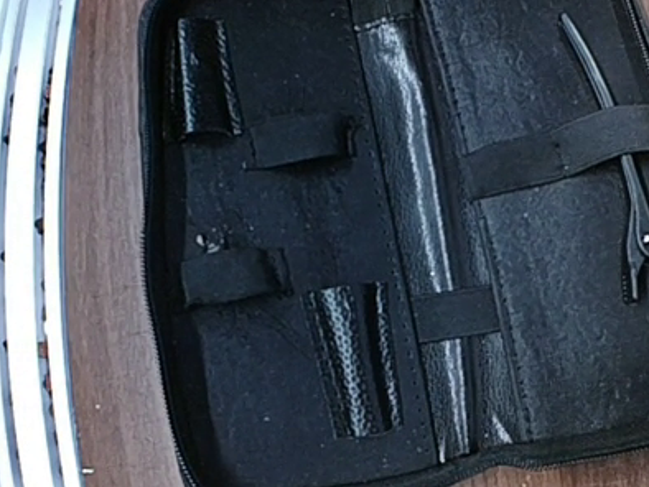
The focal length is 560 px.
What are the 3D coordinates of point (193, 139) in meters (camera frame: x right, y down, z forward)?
(-0.051, -0.040, 0.210)

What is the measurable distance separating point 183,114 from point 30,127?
5.11 inches

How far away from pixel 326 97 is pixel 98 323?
14.7 centimetres

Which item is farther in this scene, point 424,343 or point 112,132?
point 112,132

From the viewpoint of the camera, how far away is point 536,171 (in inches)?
7.68

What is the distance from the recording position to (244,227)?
0.205 m

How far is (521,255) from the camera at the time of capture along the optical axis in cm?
19.4

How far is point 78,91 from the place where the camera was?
272 millimetres

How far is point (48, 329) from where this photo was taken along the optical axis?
0.255m

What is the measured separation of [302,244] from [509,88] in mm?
101

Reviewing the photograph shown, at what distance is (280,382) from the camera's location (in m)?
0.196

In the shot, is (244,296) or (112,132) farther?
(112,132)

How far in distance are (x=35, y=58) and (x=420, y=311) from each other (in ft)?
0.847

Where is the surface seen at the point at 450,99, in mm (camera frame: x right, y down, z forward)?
(49, -57, 212)

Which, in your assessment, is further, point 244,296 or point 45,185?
point 45,185

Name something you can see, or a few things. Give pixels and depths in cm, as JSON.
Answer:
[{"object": "stored black clip", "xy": [641, 217], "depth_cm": 17.3}, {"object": "zip case", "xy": [531, 329], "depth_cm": 19.0}, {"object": "elastic strap", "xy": [547, 152], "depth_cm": 19.4}]

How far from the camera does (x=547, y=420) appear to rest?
0.605 ft

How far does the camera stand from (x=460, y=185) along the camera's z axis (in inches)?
8.11
